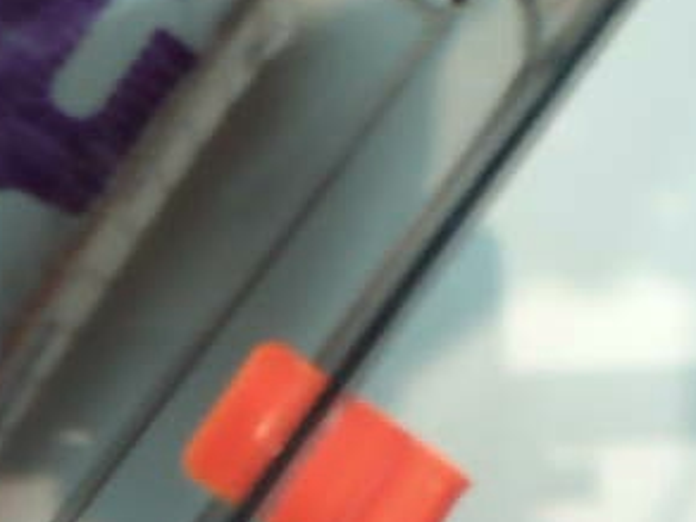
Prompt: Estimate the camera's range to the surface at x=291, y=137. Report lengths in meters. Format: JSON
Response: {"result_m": 0.227}

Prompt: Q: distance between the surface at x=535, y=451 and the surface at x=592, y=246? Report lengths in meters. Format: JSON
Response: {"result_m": 0.045}

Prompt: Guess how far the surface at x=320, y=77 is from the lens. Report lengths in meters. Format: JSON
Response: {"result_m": 0.229}

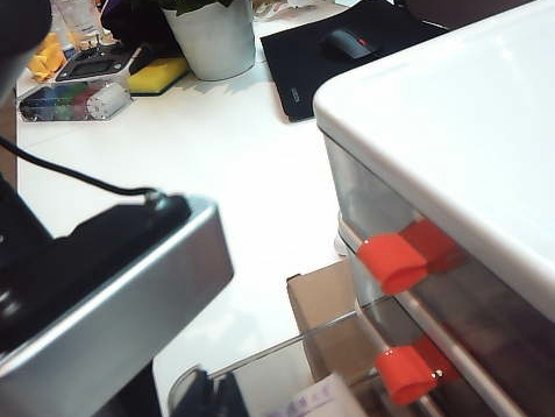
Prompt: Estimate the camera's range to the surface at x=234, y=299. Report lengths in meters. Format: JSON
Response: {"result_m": 0.473}

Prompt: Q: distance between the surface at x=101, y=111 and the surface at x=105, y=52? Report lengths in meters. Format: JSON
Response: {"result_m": 0.235}

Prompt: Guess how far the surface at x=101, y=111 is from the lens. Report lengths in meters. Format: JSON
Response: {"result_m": 0.903}

